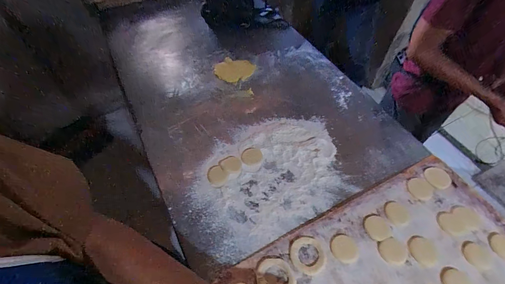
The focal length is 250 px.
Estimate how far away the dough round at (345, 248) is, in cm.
48.9
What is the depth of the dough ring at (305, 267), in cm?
48.1
